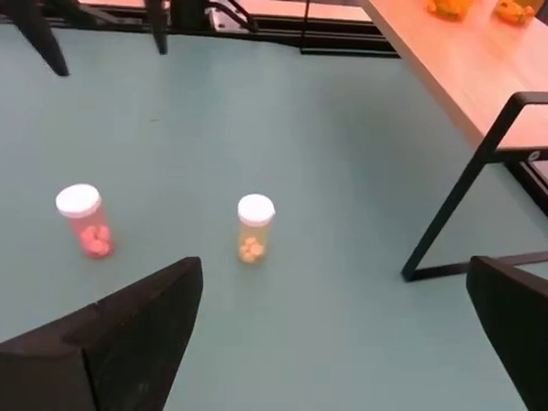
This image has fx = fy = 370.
1. If I wanted my jaws lined up with the pink bottle located at column 83, row 223, how far would I slide sideways (cm)? Positive means right.
-16.0
2. distance camera the pale yellow bottle located at column 254, row 226
Give it in cm.
27.3
3. Based on this wrist cam shot, is the pale yellow bottle located at column 254, row 226 left of where the TCP is now?
Yep
4. gripper pushed 7 centimeters where it points... still short of the pink bottle located at column 83, row 223?
Yep
